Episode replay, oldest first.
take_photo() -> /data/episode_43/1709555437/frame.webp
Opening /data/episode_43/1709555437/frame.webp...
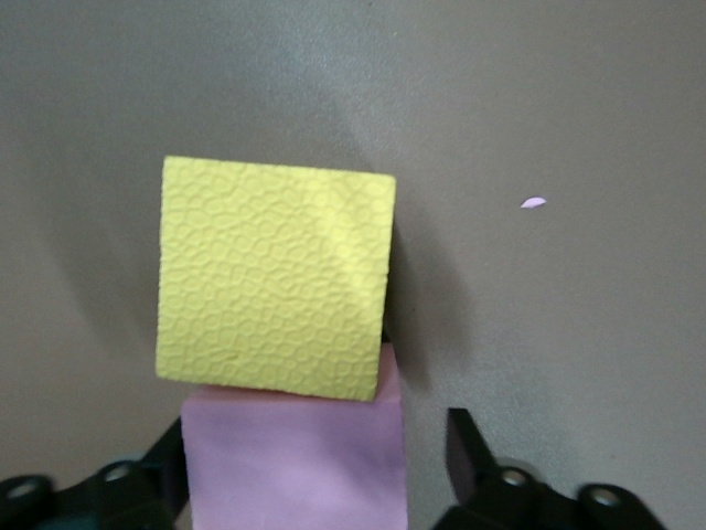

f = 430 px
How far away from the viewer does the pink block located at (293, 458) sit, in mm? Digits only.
120

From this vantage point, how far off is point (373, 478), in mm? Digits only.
119

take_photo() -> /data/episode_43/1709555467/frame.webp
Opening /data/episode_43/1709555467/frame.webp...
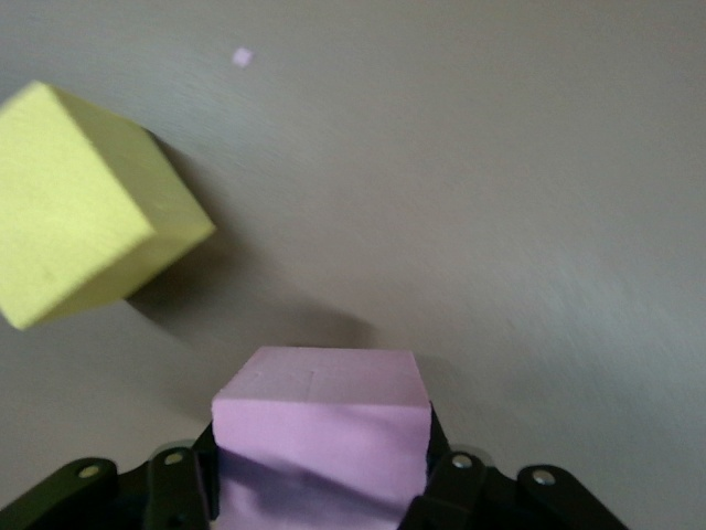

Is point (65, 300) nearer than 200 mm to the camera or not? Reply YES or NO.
YES

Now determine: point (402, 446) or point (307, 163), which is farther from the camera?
point (307, 163)

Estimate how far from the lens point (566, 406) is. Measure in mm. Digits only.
205

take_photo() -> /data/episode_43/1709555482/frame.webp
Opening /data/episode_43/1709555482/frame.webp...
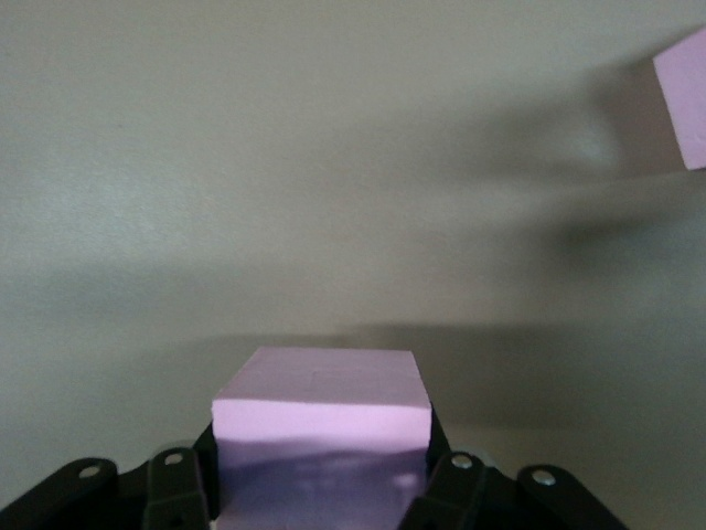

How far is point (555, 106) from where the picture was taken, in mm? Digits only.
230

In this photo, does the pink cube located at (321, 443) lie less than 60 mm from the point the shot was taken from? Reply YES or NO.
NO

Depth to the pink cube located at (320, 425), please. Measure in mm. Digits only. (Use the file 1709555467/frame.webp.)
119

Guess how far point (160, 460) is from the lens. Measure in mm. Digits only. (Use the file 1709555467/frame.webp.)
111

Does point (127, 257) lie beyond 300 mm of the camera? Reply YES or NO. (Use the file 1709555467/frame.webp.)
NO

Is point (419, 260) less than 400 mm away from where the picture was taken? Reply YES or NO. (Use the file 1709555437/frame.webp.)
YES

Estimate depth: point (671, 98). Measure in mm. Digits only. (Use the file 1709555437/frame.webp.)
162

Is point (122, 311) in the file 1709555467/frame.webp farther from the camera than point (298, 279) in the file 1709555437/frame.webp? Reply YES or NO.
YES

